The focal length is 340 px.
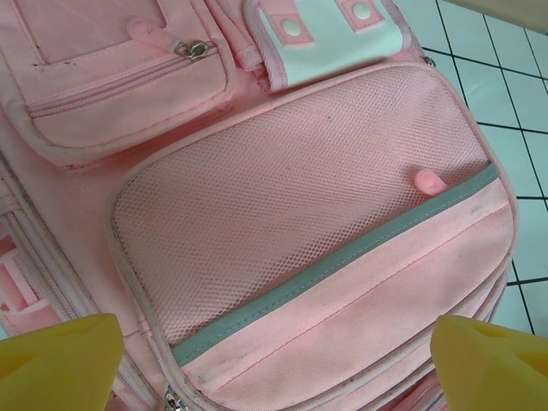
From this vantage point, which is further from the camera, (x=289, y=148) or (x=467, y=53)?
(x=467, y=53)

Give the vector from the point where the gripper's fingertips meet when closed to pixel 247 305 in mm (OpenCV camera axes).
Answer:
(-13, 12, 65)

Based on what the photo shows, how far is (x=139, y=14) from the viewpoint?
0.186m

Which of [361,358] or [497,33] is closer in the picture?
[361,358]

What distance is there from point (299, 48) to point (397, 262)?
13.8cm

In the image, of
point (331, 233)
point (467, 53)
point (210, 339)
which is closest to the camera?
point (210, 339)

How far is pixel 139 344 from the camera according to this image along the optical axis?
0.166 m

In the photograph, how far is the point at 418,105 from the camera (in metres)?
0.208

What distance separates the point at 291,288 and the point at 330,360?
0.135 ft

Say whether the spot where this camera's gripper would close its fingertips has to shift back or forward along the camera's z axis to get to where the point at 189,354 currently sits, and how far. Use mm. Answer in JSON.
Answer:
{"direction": "forward", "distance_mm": 55}

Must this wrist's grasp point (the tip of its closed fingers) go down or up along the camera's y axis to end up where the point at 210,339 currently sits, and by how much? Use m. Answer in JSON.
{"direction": "down", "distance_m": 0.025}

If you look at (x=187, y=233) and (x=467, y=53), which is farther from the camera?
(x=467, y=53)

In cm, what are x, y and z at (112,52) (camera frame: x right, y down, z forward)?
(-8.5, -8.2, 17.8)

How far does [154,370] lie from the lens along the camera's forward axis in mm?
165

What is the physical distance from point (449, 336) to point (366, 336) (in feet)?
0.302

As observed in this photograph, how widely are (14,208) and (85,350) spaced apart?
12.0 centimetres

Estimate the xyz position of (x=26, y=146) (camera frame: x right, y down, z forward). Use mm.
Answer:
(-122, -30, 166)

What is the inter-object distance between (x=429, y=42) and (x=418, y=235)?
1.195ft

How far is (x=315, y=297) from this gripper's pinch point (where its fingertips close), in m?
0.076

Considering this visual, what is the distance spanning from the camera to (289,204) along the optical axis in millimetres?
180

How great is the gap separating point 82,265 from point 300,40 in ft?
0.579

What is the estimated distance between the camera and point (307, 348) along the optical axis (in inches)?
6.45

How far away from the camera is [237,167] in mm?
175

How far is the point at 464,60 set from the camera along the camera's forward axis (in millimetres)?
459

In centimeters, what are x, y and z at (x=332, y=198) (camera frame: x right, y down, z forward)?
(3.3, -0.5, 18.8)

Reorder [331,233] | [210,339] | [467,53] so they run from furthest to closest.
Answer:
[467,53] → [331,233] → [210,339]

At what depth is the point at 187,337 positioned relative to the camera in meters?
0.152
